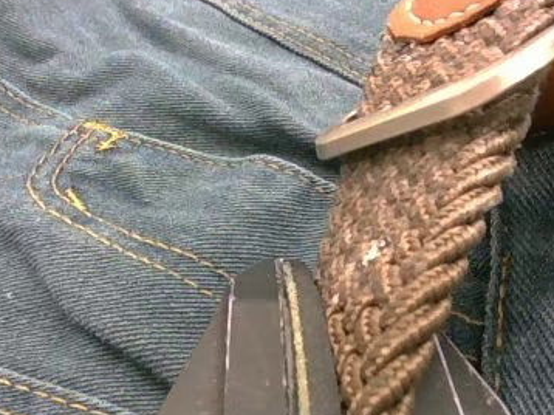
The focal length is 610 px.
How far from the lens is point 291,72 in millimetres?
190

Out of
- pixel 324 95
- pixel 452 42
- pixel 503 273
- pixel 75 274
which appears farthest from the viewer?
pixel 324 95

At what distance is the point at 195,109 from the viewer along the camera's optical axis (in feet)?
0.57

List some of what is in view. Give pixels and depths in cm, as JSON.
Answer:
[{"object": "braided belt", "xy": [407, 250], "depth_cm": 6.5}, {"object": "buckle", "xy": [499, 72], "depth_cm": 7.0}]

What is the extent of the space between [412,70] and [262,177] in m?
0.07

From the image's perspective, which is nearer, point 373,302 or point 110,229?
point 373,302

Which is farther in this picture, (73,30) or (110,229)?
(73,30)

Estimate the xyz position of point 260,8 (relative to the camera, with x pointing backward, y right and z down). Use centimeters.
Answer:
(-22.7, -0.6, -7.3)

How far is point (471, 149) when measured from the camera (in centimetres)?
6.8

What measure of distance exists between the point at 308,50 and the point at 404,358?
0.518ft

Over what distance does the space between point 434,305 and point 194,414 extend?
27mm

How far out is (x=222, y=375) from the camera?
0.210 feet

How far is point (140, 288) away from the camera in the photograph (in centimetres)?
12.5

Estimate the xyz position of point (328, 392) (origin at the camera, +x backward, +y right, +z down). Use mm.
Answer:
(-61, 5, 19)

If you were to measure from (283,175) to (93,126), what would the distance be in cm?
6.1

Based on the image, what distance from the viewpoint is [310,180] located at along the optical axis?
0.14 metres

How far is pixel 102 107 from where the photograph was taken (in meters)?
0.18

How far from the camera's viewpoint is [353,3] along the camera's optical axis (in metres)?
0.23
